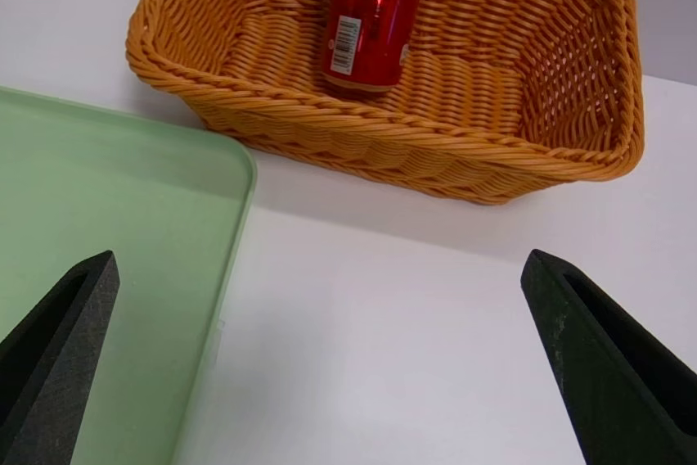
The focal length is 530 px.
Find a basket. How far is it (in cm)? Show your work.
Location: (399, 147)
Edge pixels: (181, 99), (642, 99)
Span in pixels = 642 - 181 = 461 px
Actual span ≈ 26.3 cm
Distance from the camera = focal length · actual span / span in pixels = 530 · 26.3 / 461 = 30.2 cm
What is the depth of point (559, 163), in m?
0.281
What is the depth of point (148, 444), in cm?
29.0
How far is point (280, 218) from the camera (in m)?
0.358
